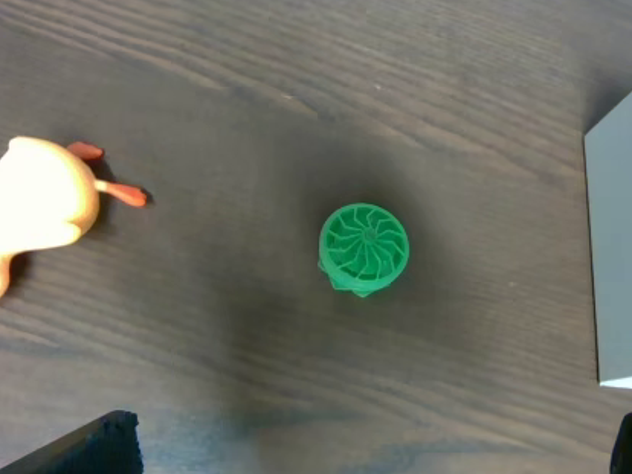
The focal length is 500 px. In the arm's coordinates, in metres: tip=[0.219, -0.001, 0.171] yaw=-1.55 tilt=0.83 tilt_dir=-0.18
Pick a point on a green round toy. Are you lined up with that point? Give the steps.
Green round toy: at (364, 249)
Spot straight below the gripper: (293, 444)
Error right in the image ~ 0.030 m
Error up in the image ~ 0.103 m
Image right, in the arm's axes = (cos(yaw), sin(yaw)) = (cos(-1.55), sin(-1.55)) = (0.021, -1.000)
Image up, in the arm's axes = (-sin(yaw), cos(yaw)) = (1.000, 0.021)
Move = error right * image right + error up * image up = 0.030 * (0.021, -1.000) + 0.103 * (1.000, 0.021) = (0.104, -0.028) m
Target = tip + move = (0.219, -0.001) + (0.104, -0.028) = (0.323, -0.029) m
Length of the move = sqrt(0.104**2 + (-0.028)**2) = 0.108 m
Lined up (within 0.02 m)? 0.108 >= 0.02, so no
